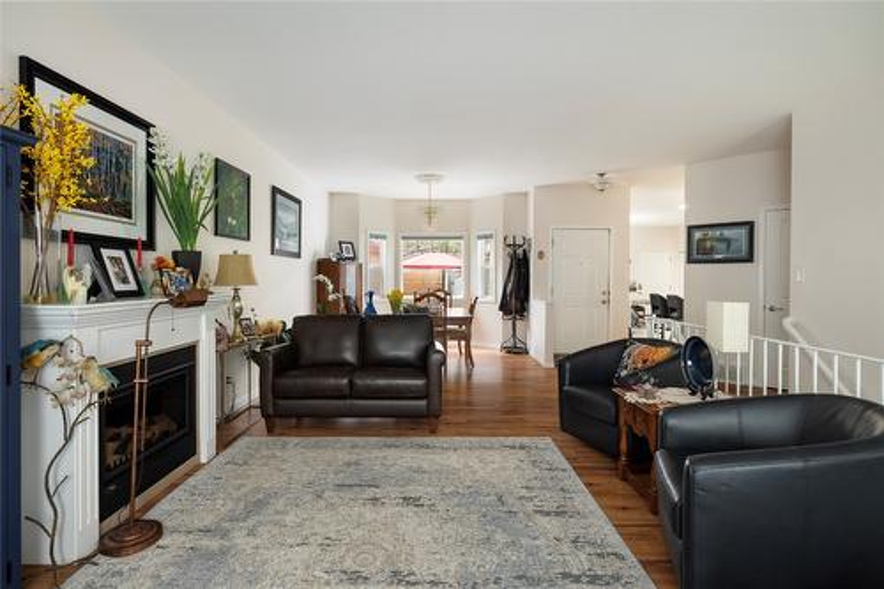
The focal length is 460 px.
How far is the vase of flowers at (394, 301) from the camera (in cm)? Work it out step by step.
Opposite edges: (394, 288), (398, 313)
True size ≈ 28.4 cm
Size in the image = √((398 - 394)² + (313 - 288)²) = 25 px
Depth = focal length × true size / size in the image = 460 × 28.4 / 25 = 522.6 cm
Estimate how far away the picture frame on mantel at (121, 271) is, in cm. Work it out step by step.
Opposite edges: (108, 246), (130, 297)
True size ≈ 30.2 cm
Size in the image = √((130 - 108)² + (297 - 246)²) = 56 px
Depth = focal length × true size / size in the image = 460 × 30.2 / 56 = 248.1 cm
